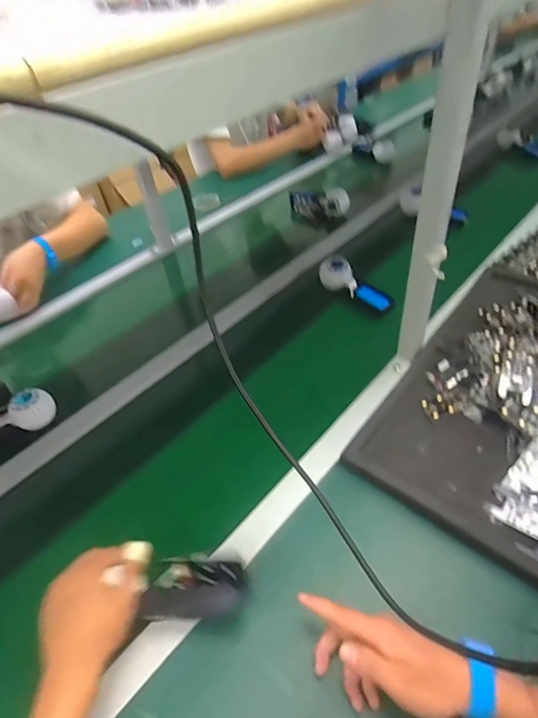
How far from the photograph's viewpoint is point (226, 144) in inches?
48.17

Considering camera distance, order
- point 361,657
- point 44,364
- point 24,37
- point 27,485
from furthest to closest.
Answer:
point 44,364 → point 27,485 → point 361,657 → point 24,37

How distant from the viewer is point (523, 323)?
67.2 cm

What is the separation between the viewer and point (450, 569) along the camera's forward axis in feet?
1.595

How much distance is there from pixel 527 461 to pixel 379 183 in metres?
1.060

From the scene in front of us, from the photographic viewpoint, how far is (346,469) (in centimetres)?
55.8

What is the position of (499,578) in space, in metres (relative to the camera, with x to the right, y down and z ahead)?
(0.256, 0.244, 0.463)

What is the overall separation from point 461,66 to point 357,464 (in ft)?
1.508

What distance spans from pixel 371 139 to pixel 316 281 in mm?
710

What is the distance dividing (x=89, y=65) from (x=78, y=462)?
724mm

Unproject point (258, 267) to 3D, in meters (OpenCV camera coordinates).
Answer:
(-0.041, -0.364, 1.655)

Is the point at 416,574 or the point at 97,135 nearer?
the point at 97,135

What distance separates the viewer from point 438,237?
1.741 feet

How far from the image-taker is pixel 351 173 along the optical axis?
4.400 ft

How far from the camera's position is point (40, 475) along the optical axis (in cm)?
75.1

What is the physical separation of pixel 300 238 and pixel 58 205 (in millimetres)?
765

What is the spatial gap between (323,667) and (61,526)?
548 mm

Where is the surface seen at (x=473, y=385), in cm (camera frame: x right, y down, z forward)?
(30.2, 3.8, 61.3)

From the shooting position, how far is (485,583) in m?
0.467

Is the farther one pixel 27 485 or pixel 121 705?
pixel 27 485

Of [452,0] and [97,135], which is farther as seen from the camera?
[452,0]

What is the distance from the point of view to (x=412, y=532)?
1.680 ft

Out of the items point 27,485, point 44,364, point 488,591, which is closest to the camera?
point 488,591
